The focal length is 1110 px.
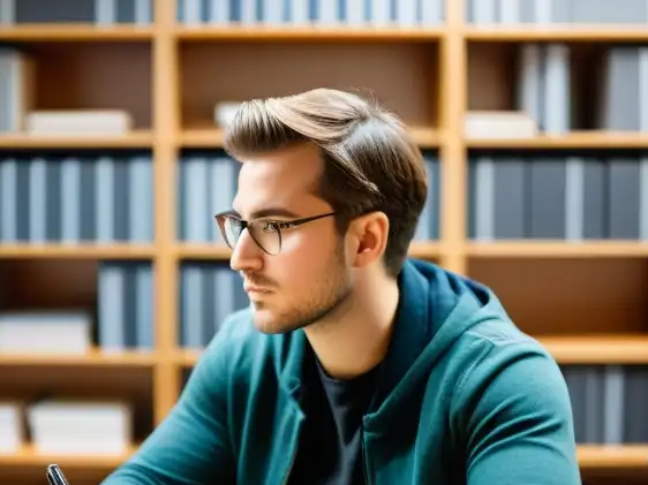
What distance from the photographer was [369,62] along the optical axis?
3.23 metres

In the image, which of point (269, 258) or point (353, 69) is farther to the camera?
point (353, 69)

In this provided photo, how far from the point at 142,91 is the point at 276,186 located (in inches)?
75.6

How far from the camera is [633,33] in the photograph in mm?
2899

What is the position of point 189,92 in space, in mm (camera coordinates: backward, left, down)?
(-3238, 391, -435)

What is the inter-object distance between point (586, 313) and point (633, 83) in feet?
2.30

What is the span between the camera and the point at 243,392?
5.10 feet

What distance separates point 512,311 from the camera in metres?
3.24

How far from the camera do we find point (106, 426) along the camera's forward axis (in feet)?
9.59

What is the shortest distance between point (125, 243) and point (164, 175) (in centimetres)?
21

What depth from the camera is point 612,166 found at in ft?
9.59

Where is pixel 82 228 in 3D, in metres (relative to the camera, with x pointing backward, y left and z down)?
(-2.93, 0.64, -0.04)

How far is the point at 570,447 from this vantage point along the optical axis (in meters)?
1.25

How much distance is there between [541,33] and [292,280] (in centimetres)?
172

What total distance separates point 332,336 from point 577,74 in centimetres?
193

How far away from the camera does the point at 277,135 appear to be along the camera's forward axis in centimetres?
141

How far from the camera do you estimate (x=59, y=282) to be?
3208 mm

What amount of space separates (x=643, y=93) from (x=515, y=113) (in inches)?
13.2

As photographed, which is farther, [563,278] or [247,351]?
[563,278]

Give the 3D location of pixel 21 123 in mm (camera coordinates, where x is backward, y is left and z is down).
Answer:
(-2991, 815, -320)

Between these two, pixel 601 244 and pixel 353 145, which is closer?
pixel 353 145
